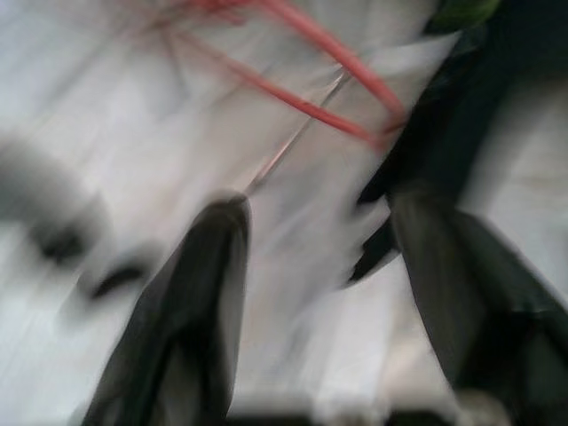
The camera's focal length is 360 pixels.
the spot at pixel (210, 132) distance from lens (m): 0.85
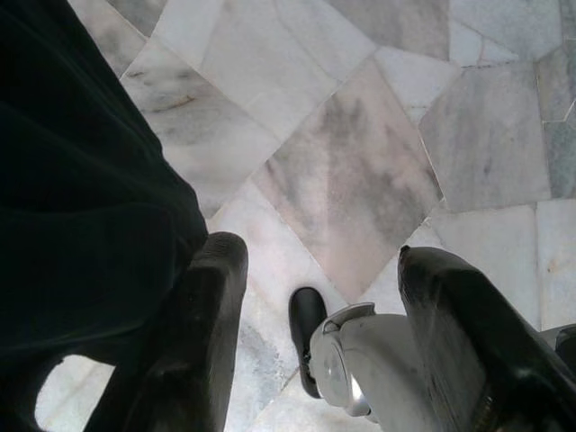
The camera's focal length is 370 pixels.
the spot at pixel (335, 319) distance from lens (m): 0.37
